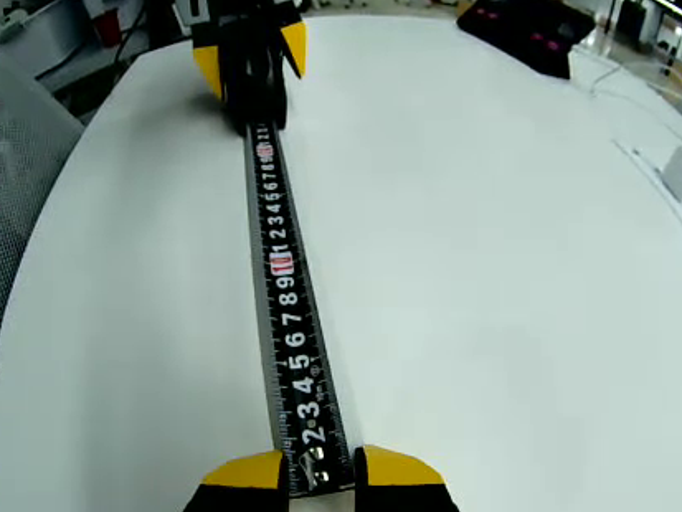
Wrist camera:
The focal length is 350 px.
Along the camera's viewing axis, the black tape measure near column 303, row 398 is 127 mm out.
A gripper closing on the black tape measure near column 303, row 398 needs an opening of about 26 mm.
